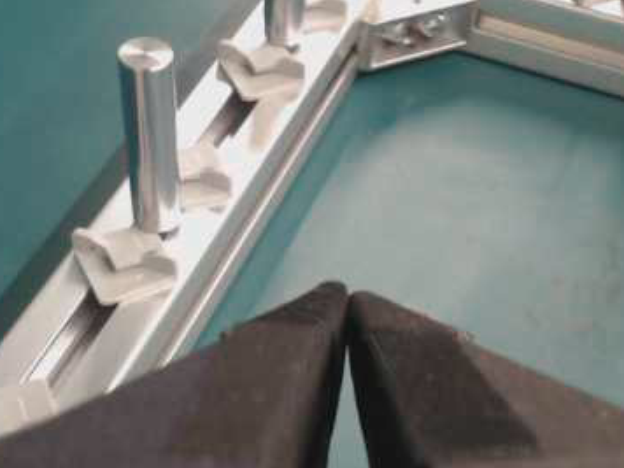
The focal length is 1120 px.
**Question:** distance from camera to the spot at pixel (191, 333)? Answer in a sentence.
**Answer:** The distance between the lens and the spot at pixel (191, 333) is 13.4 centimetres.

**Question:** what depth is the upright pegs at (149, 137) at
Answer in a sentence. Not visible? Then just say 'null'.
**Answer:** The z-distance from the camera to the upright pegs at (149, 137) is 25.5 centimetres.

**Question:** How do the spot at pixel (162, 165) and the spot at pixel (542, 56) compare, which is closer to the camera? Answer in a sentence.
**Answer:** Depth-wise, of the spot at pixel (162, 165) and the spot at pixel (542, 56), the nearer is the spot at pixel (162, 165).

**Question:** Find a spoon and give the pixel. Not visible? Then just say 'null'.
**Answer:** null

